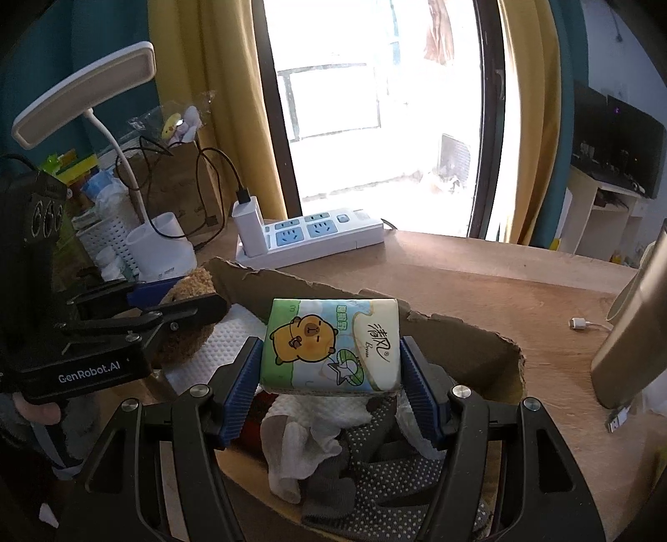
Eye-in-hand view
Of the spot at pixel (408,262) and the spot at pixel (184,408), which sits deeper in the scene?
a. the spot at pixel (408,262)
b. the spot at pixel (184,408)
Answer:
a
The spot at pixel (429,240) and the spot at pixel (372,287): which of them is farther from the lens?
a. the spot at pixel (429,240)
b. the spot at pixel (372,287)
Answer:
a
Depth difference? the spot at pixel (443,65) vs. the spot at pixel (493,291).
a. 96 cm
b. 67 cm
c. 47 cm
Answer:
b
